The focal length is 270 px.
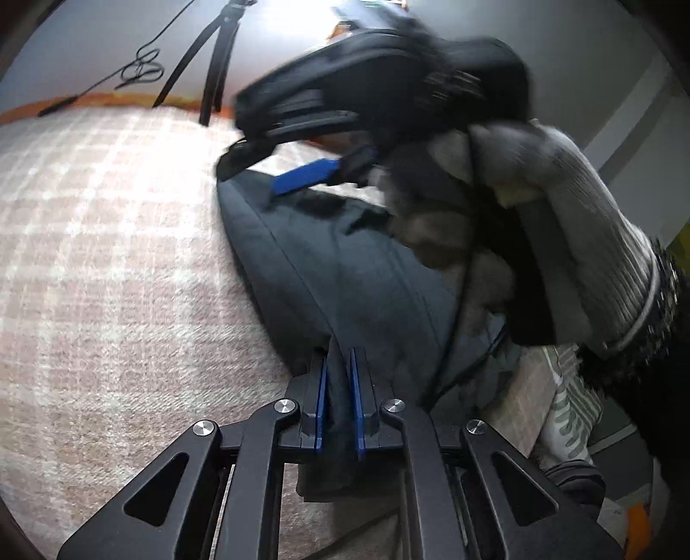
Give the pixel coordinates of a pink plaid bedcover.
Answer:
(108, 258)

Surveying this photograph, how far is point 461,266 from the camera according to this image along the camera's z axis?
11.1 centimetres

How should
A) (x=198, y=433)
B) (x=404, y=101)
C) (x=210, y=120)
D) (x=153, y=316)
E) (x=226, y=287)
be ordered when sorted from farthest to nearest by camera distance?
(x=210, y=120) > (x=226, y=287) > (x=153, y=316) > (x=404, y=101) > (x=198, y=433)

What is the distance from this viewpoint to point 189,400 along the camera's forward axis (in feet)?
0.392

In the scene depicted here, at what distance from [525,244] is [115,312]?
221mm

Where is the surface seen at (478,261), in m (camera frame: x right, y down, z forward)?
(0.060, -0.010, 0.104)

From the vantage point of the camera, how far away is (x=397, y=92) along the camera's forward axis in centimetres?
9.0

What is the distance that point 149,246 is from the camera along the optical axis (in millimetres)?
157

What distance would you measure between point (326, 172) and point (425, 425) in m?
0.197

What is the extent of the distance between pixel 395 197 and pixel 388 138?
1.16 inches

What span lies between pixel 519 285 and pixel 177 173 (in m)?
0.288

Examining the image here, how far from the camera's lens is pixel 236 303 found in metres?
0.174

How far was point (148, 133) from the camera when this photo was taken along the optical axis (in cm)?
21.8

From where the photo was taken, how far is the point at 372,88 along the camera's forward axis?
0.092 m

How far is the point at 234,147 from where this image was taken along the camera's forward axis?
0.151 m

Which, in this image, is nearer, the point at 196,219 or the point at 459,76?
the point at 459,76

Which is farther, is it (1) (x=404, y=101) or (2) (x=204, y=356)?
(2) (x=204, y=356)

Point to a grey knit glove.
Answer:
(581, 224)

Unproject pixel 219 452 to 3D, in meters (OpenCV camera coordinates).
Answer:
(-0.035, 0.048, 0.059)
